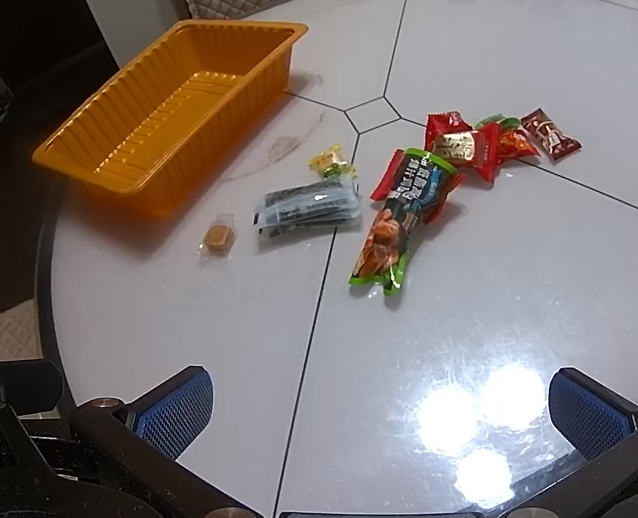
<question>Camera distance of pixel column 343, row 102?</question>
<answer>Approximately 52.6 centimetres</answer>
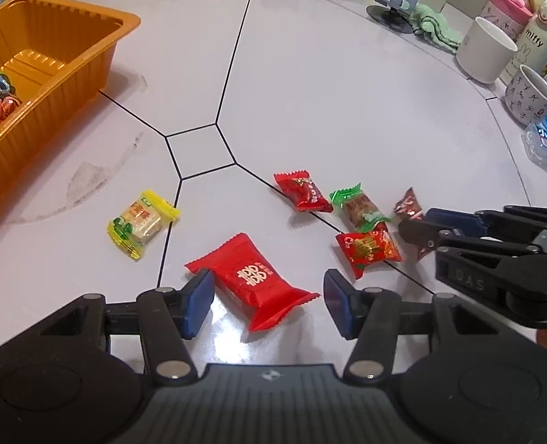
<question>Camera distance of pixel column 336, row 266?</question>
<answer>Approximately 22.9 centimetres</answer>
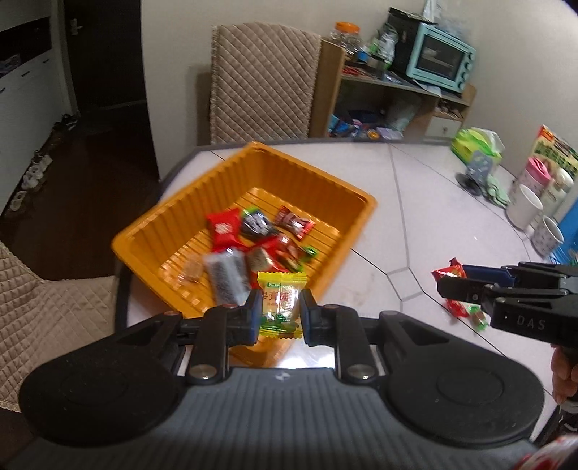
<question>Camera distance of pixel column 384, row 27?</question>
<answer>Approximately 99.2 centimetres</answer>
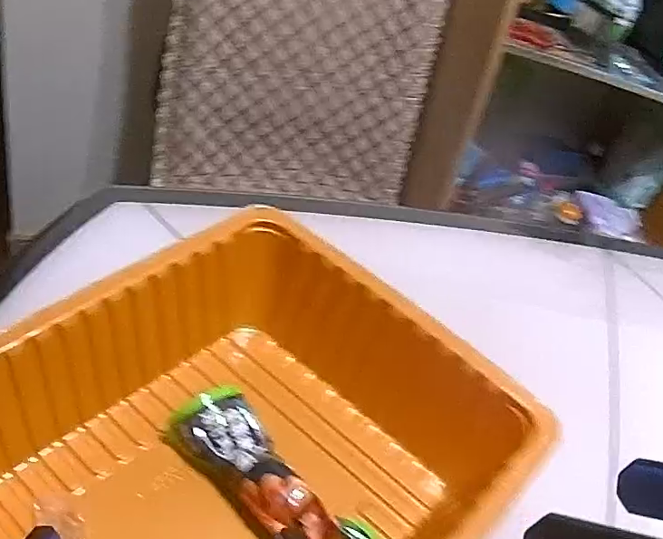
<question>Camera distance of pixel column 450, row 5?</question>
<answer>Approximately 104.1 centimetres</answer>
